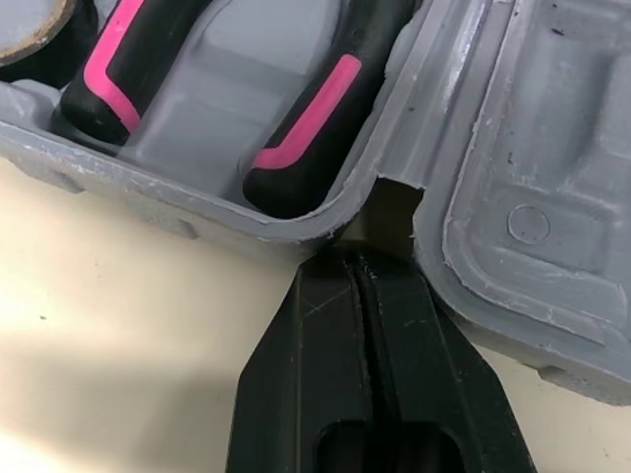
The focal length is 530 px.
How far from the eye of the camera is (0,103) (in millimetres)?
91

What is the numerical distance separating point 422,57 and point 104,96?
2.26 inches

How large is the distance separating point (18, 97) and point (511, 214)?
89 millimetres

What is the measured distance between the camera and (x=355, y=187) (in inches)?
3.23

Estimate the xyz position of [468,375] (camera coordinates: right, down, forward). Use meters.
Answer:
(0.018, 0.017, 0.065)

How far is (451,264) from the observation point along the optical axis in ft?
0.256

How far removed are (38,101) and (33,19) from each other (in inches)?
1.01

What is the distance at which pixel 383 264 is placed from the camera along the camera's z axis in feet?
0.261

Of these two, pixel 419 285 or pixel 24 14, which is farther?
pixel 24 14

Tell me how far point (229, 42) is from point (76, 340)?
0.066m

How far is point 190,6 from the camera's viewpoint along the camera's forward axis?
0.106m

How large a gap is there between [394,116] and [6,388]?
83mm

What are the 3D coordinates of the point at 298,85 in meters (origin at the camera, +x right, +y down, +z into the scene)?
(-0.003, -0.030, 0.105)

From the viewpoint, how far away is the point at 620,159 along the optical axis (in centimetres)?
9.6

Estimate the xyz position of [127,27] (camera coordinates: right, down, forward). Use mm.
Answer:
(-36, -40, 98)

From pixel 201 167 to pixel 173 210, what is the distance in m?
0.014

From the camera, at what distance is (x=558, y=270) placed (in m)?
0.087

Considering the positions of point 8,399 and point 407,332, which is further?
point 8,399

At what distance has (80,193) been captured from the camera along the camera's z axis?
101 millimetres

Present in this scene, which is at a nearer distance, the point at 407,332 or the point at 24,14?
the point at 407,332

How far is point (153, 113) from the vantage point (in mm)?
103
